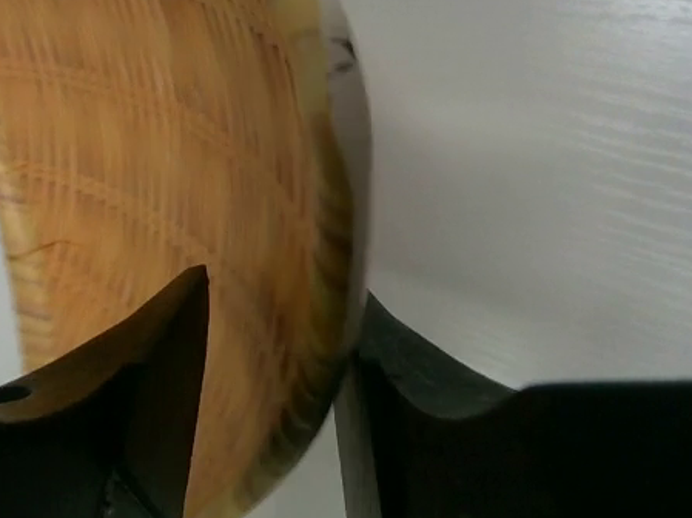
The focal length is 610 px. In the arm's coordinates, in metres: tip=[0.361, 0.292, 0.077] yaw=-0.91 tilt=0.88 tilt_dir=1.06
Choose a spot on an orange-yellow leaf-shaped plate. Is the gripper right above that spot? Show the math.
Orange-yellow leaf-shaped plate: at (131, 88)
Going straight down, the gripper lands at: (266, 279)
Offset right in the image ≈ -0.053 m
Offset up in the image ≈ 0.050 m
Image right, in the arm's axes = (cos(yaw), sin(yaw)) = (cos(-0.91), sin(-0.91)) = (0.614, -0.790)
Image up, in the arm's axes = (-sin(yaw), cos(yaw)) = (0.790, 0.614)
Move = offset right · image right + offset up · image up = -0.053 · (0.614, -0.790) + 0.050 · (0.790, 0.614) = (0.007, 0.073) m
Target = tip + move = (0.361, 0.292) + (0.007, 0.073) = (0.368, 0.365) m
Distance to move = √(0.007² + 0.073²) = 0.073 m
Lined up (within 0.02 m)? 0.073 ≥ 0.02, so no
